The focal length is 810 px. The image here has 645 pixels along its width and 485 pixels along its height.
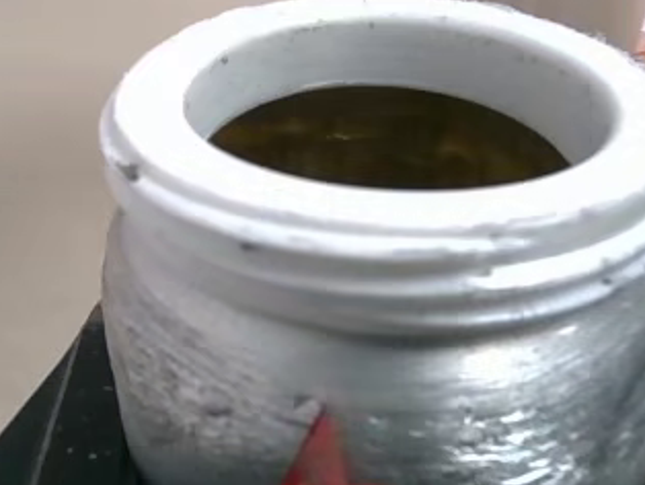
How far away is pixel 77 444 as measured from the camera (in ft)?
0.207

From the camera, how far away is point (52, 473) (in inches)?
2.39

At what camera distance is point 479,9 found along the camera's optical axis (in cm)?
7.0

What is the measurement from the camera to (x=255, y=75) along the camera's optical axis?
0.067m

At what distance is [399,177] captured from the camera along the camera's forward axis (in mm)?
76

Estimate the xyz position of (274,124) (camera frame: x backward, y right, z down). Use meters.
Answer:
(-0.071, -0.004, -0.010)

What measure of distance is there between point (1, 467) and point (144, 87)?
0.032 metres

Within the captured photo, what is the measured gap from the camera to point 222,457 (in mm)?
56

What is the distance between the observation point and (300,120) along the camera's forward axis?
2.83 inches

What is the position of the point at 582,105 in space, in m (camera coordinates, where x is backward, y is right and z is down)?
(-0.065, 0.020, -0.011)

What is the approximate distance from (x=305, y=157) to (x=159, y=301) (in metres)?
0.024

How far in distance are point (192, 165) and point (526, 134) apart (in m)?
0.031

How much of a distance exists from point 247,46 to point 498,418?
1.36 inches

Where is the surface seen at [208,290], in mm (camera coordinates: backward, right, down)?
(-54, -8, 3)

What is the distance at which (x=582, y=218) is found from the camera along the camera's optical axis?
0.053 meters

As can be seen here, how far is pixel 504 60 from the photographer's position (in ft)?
0.223
